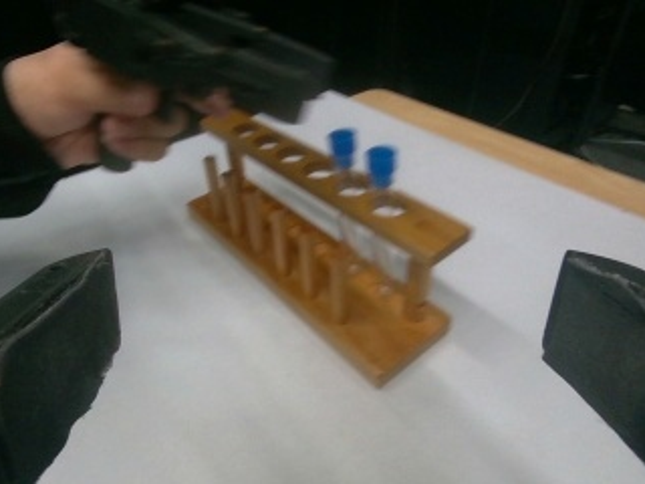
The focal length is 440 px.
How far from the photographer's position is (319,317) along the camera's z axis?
28.7 cm

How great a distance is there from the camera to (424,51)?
152.3 centimetres

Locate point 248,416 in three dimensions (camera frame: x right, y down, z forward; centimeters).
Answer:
(-4.3, 10.0, 24.8)

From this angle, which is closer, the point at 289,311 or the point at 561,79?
the point at 289,311

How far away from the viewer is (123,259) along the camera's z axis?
35.9 centimetres

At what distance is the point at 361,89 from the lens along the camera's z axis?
1628 millimetres

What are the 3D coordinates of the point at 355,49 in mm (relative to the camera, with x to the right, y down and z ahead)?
(114, -678, 1552)

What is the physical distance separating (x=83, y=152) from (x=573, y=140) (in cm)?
170.5

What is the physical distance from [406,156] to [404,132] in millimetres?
61

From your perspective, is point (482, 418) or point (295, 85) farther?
point (482, 418)

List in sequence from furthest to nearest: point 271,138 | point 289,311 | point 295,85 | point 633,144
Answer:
point 633,144 > point 271,138 > point 289,311 > point 295,85

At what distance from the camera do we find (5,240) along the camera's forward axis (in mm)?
382

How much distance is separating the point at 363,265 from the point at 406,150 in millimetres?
215

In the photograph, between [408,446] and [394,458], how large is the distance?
1.1cm

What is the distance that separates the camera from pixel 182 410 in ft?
0.82

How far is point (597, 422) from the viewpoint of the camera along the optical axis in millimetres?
247

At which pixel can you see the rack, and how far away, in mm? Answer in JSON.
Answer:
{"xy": [333, 273], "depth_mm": 258}

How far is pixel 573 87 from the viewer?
1533mm
